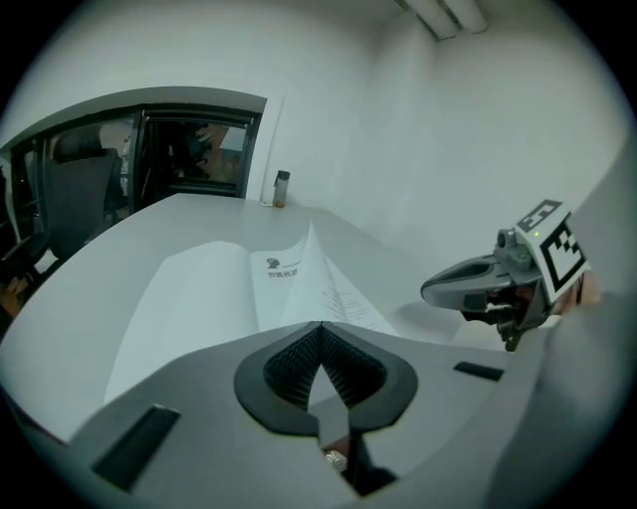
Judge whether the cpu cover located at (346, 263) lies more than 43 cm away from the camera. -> No cpu cover in view, so I can't say.
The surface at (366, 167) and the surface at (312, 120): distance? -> approx. 45.6 cm
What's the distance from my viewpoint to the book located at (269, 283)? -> approx. 23.0 cm
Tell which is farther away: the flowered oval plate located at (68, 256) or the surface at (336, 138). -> I don't see the flowered oval plate anywhere in the frame.
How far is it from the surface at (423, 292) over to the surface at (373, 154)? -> approx. 86.2 cm
